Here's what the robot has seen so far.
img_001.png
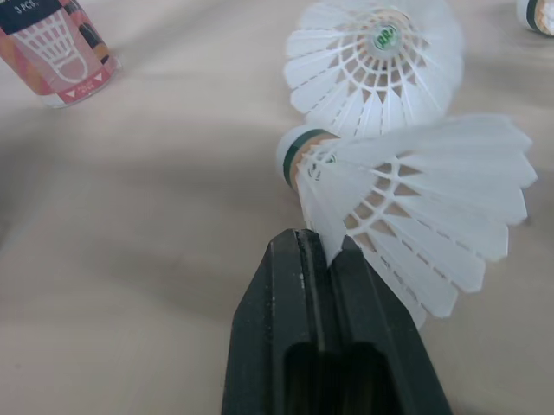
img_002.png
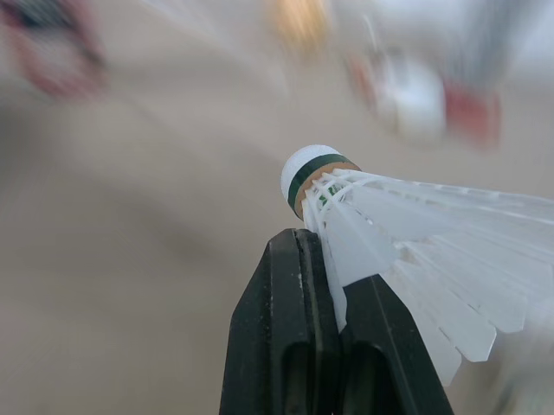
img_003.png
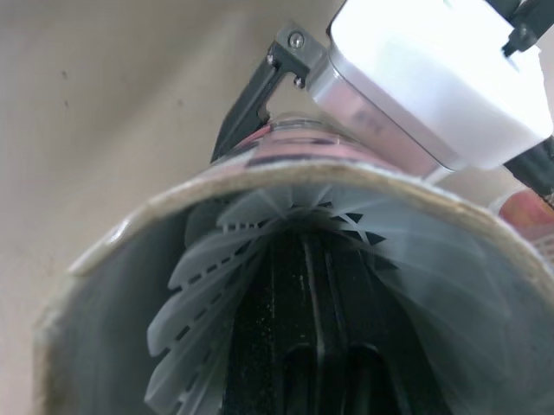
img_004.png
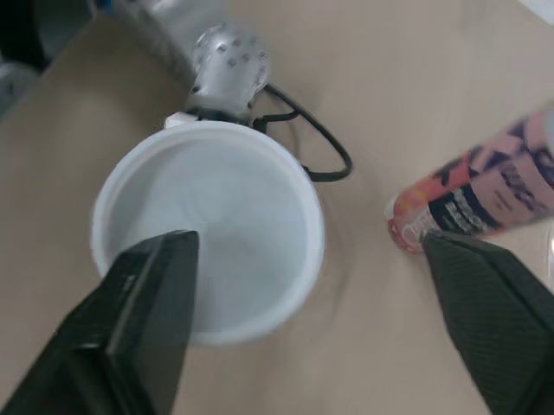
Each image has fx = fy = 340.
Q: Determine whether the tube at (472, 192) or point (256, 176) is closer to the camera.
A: Looks like point (256, 176).
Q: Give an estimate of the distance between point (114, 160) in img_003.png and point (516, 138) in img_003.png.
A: About 6.6 inches, straight-line.
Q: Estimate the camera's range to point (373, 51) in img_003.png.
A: It's roughly 2.3 inches from the lens.
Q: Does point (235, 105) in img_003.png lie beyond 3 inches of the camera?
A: yep
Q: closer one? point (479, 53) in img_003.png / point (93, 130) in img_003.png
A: It's point (479, 53) in img_003.png.
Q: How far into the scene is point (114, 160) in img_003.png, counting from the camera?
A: Estimated at 6.8 inches.
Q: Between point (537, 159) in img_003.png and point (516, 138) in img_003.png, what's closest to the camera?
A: Point (516, 138) in img_003.png is the nearer one.
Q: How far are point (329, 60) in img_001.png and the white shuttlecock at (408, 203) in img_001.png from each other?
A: That's roughly 3.3 inches.
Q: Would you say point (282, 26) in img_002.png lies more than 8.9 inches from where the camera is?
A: yep
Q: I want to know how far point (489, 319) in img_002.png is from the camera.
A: Depth: 4.2 inches.
